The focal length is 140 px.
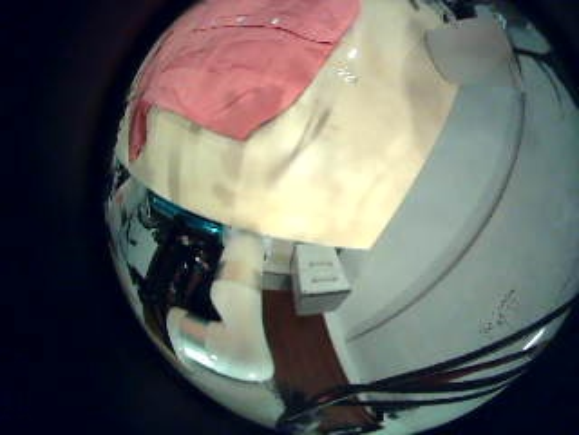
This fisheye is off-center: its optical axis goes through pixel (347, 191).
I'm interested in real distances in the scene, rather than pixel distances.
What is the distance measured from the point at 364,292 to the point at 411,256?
1.633ft

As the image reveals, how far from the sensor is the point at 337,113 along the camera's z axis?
0.212m

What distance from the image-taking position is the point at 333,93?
7.69 inches

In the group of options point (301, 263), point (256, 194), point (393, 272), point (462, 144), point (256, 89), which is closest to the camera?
point (256, 89)

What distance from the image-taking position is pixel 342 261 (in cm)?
117.3

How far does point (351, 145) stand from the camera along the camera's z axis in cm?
24.7

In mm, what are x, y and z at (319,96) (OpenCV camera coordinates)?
(-45, -154, 191)

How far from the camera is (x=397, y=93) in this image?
226mm

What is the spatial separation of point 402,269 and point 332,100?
2.877ft

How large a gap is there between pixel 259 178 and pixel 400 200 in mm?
339

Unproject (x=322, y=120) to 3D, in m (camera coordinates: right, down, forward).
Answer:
(-0.040, -0.119, 0.211)

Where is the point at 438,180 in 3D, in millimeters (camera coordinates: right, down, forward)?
(508, -62, 661)

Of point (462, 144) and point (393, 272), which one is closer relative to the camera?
point (462, 144)

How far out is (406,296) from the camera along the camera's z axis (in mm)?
631

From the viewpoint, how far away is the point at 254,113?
0.162 metres

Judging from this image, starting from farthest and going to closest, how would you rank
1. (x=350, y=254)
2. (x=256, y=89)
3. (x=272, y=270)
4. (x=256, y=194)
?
(x=272, y=270)
(x=350, y=254)
(x=256, y=194)
(x=256, y=89)

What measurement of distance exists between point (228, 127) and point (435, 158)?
2.927 ft

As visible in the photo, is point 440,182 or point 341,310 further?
point 341,310

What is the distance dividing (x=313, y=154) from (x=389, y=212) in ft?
0.837

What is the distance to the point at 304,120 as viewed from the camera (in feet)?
0.661

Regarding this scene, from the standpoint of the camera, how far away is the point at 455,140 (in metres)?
0.606

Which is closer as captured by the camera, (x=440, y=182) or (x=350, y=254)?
(x=440, y=182)

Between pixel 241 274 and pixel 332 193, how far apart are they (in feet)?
0.752
